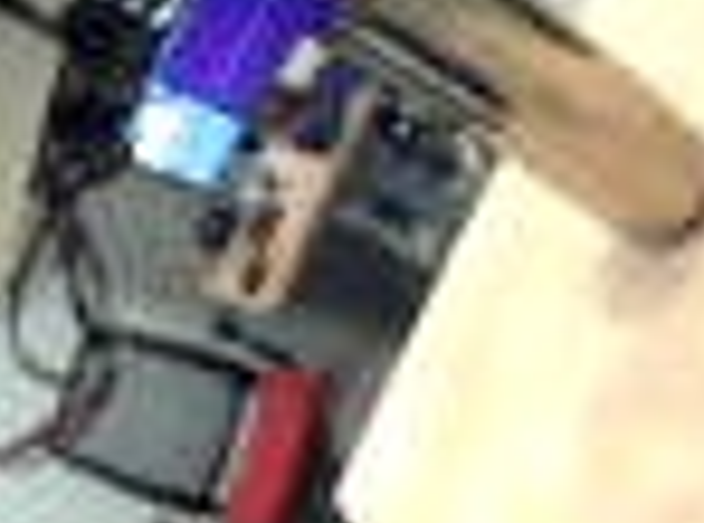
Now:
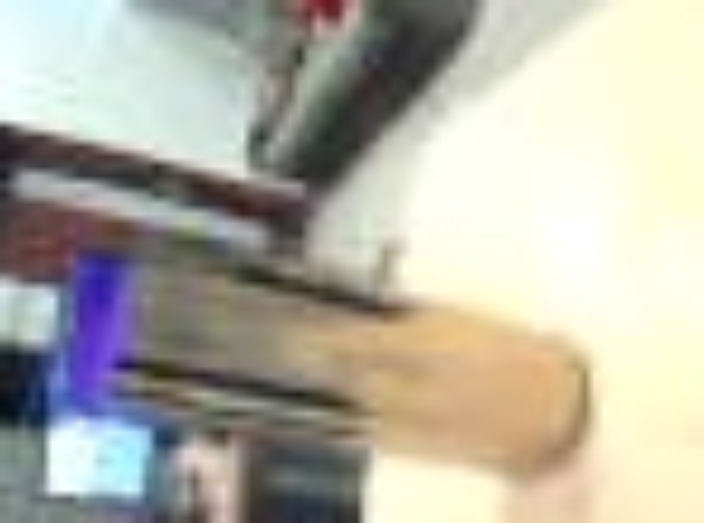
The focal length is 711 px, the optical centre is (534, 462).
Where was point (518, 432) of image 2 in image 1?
[645, 202]
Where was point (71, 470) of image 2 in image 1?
[151, 141]
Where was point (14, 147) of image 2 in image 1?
out of view
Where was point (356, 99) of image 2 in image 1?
out of view
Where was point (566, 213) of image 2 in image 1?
out of view
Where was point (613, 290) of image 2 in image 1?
out of view
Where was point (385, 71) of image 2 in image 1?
out of view
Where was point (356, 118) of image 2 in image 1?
out of view
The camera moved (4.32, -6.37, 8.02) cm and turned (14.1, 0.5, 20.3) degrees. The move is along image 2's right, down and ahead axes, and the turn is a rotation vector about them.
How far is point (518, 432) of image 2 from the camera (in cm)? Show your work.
In image 1: (645, 202)
Lens distortion: too large to triangulate
Depth by eye ≈ 43.6 cm
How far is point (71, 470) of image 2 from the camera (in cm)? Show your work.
In image 1: (151, 141)
Lens distortion: too large to triangulate
Depth by eye ≈ 185.5 cm
